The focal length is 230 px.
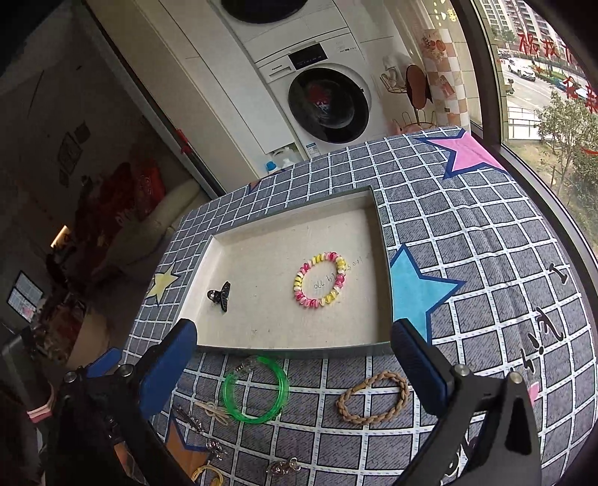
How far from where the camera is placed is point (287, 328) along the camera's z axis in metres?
0.246

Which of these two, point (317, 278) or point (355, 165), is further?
point (355, 165)

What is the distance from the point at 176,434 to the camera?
20.6cm

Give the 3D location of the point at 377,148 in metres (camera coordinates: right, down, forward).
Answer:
(0.168, -0.212, 0.400)

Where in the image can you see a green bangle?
[256,391]

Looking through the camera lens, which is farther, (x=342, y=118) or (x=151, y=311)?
(x=342, y=118)

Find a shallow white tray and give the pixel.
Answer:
(382, 268)

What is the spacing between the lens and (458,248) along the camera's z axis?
0.673ft

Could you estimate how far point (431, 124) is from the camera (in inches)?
38.25

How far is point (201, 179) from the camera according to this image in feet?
4.346

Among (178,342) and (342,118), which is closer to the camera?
(178,342)

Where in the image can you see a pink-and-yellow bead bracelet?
(320,280)

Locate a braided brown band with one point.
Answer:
(373, 398)

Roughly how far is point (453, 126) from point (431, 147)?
0.365 ft

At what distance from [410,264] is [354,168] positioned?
0.240m

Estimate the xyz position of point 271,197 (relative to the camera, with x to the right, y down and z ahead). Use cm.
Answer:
(-4.4, -11.8, 45.9)

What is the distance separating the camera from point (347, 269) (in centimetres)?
25.7

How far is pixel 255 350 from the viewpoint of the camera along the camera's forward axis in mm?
209

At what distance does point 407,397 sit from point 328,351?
3.21 inches

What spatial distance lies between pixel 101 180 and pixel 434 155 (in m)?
3.015

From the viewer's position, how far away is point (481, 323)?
149 millimetres
